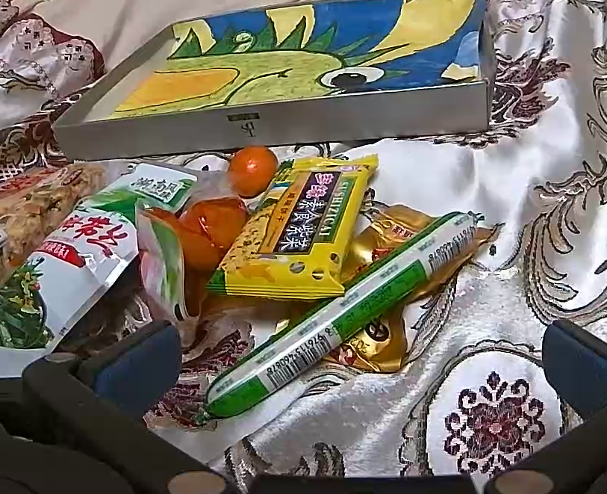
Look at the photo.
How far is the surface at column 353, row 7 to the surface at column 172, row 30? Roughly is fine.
21 cm
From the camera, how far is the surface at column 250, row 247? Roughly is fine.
25 cm
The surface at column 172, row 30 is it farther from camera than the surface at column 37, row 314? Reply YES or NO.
YES
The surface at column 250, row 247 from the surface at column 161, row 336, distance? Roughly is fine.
12 cm
